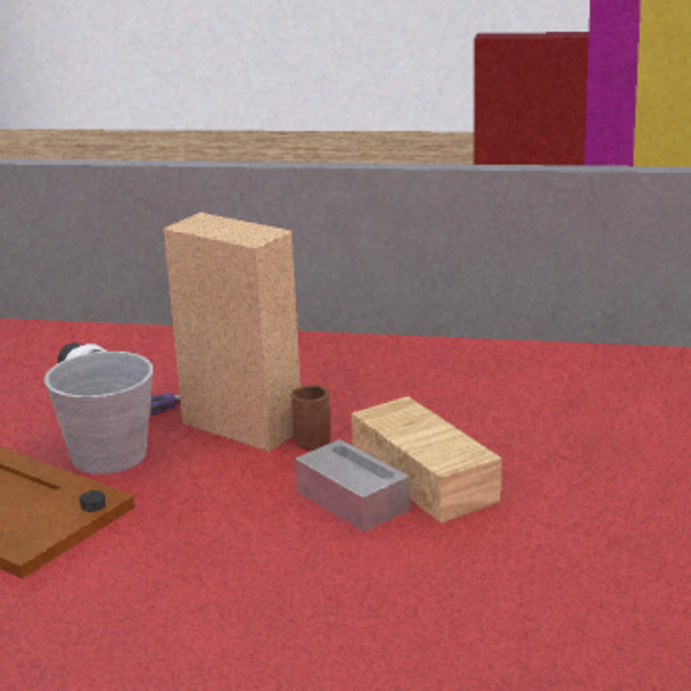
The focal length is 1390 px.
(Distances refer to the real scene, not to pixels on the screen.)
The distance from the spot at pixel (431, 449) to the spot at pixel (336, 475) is 8cm.
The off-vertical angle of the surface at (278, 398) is 0 deg.
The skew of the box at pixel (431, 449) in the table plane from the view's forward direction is 30 deg.
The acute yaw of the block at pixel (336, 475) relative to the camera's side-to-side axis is 50 deg.
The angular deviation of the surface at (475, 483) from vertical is 0 deg.
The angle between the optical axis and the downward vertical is 66 deg.
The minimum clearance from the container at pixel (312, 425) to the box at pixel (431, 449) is 3cm.
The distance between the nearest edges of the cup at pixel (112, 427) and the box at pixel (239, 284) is 3cm.
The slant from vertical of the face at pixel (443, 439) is 90 deg.
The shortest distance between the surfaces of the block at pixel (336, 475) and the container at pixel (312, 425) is 4cm.
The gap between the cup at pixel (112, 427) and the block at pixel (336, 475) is 14cm.
